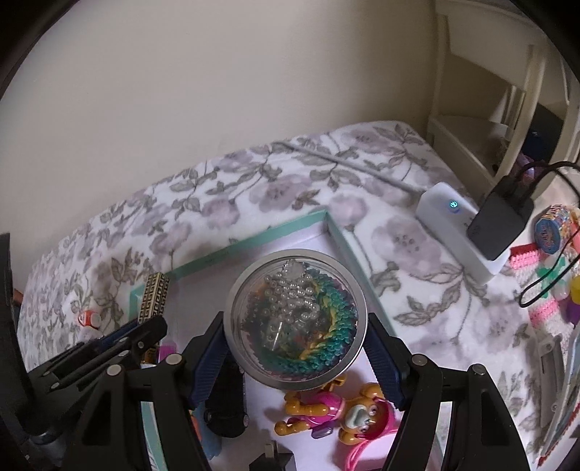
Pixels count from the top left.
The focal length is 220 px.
Prompt: Give me the depth of pixel [363, 116].
Response: 33.0 cm

Prompt: Checking: how far is pixel [231, 328] from pixel [363, 116]?
Response: 39.7 cm

Prompt: How much extra depth does pixel [446, 158] have over pixel [231, 328]?
Response: 22.2 cm

Prompt: Which one is more distant from the lens: pixel [392, 120] or pixel [309, 243]?
Response: pixel [392, 120]

